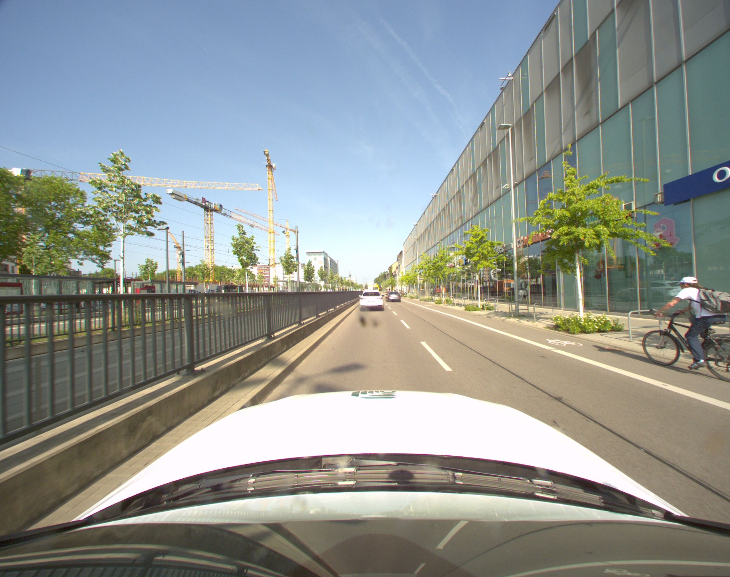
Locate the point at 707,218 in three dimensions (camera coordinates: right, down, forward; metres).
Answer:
(11.25, -2.25, 9.11)

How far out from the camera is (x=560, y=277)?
16248 mm

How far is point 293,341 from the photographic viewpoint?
22.6ft

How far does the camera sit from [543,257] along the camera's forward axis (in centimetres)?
1146

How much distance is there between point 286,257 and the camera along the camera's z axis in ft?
96.7

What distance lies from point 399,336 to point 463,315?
27.1ft

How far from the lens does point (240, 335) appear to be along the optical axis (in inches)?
184

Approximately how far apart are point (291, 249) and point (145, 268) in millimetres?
16457

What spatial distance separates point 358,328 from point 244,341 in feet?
21.6

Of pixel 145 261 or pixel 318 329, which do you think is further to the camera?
pixel 145 261

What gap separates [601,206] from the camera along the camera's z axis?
8.61 meters

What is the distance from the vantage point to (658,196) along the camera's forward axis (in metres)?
10.6

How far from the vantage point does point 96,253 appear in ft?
117

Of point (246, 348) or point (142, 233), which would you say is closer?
point (246, 348)

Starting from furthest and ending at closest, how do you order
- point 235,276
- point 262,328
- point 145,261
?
1. point 235,276
2. point 145,261
3. point 262,328

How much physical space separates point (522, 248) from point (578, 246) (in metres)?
11.4

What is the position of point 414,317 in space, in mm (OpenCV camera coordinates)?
(2489, 1696, 15309)

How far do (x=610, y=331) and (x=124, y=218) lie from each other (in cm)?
1784

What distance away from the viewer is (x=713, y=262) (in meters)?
9.00

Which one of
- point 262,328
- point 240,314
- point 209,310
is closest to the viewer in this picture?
point 209,310

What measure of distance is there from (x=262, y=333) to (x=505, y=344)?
6.32 m

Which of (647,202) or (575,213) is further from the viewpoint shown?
(647,202)

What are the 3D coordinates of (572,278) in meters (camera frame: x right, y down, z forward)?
(11.39, -0.46, 15.39)
